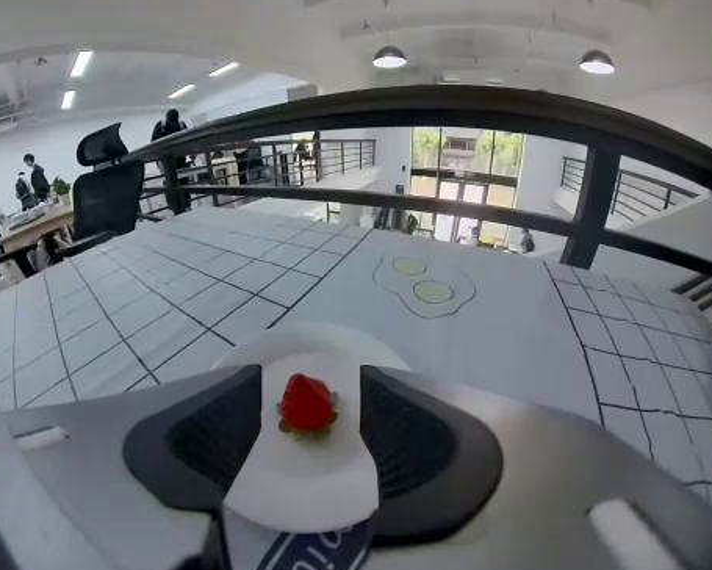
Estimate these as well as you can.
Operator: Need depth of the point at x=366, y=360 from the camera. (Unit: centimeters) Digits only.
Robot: 18.9
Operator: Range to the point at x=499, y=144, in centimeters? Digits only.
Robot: 477.9
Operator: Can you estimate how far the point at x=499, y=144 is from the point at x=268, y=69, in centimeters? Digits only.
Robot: 532.4
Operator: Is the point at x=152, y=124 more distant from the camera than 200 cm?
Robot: Yes.
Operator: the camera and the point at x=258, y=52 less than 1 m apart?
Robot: No.
